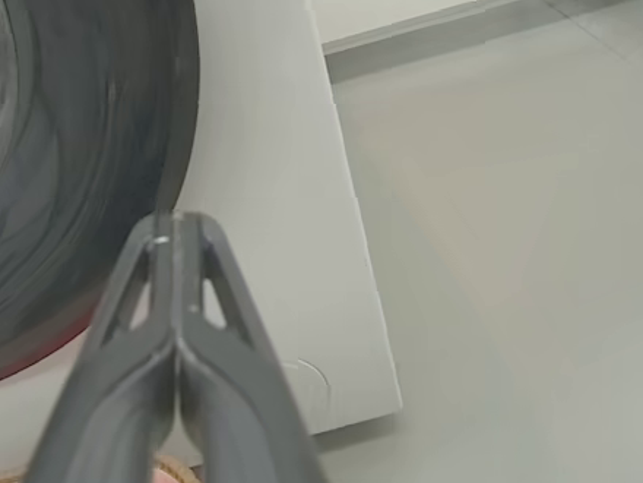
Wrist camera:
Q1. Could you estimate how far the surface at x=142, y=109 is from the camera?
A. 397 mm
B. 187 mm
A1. A.

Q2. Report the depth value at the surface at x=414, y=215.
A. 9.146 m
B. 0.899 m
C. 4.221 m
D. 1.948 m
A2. B.

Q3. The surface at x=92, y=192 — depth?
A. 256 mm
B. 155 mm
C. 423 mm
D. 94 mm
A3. C.

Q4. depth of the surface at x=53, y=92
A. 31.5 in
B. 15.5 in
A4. B.

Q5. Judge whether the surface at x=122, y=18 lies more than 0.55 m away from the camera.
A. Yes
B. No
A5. B.

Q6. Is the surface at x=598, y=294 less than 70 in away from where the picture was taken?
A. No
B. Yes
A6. B.

